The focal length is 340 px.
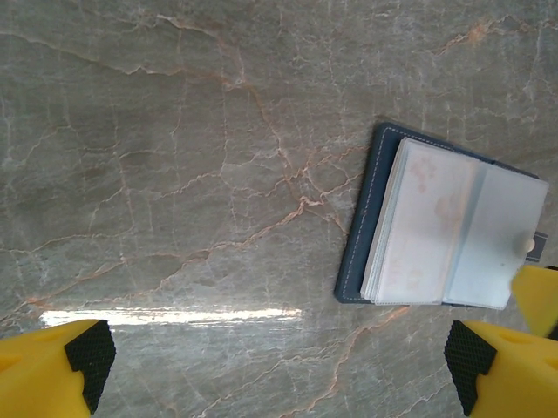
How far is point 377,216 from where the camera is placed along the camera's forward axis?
194 mm

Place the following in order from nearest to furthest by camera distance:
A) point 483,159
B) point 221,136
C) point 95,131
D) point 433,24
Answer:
1. point 95,131
2. point 221,136
3. point 433,24
4. point 483,159

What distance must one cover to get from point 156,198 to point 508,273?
9.46 inches

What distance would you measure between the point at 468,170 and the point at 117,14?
20.3 centimetres

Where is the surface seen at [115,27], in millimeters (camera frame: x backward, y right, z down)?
(-129, -61, -69)

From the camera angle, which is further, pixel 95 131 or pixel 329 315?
pixel 329 315

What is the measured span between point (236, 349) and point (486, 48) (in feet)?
0.766

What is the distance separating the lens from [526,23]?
0.222m

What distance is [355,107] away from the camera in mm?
180

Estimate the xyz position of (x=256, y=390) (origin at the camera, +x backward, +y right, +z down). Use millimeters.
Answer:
(-189, -10, 100)

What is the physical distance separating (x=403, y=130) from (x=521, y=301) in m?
0.109

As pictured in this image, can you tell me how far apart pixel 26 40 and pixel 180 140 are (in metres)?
0.062

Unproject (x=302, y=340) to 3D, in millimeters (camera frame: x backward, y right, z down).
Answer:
(-195, 16, 75)

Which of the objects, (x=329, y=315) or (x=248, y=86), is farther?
(x=329, y=315)

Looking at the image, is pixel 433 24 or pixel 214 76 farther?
pixel 433 24

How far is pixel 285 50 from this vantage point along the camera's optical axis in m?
0.158

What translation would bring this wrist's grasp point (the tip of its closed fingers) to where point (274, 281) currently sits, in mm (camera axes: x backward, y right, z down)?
(-86, -1, 3)

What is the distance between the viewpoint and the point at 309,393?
0.205 m

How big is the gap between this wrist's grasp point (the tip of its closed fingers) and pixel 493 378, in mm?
51

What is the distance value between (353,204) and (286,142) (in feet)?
0.178

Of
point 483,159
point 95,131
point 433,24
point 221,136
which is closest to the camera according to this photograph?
point 95,131

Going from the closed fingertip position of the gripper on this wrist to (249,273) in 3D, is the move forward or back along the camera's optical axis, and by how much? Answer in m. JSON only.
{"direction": "forward", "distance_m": 0.079}

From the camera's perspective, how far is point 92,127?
13.2cm

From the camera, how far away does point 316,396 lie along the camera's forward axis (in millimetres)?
208

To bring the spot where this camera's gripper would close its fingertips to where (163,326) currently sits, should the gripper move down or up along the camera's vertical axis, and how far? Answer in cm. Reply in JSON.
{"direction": "down", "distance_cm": 2.0}

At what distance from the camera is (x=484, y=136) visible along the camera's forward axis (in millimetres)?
226

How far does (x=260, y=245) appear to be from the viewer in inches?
6.77
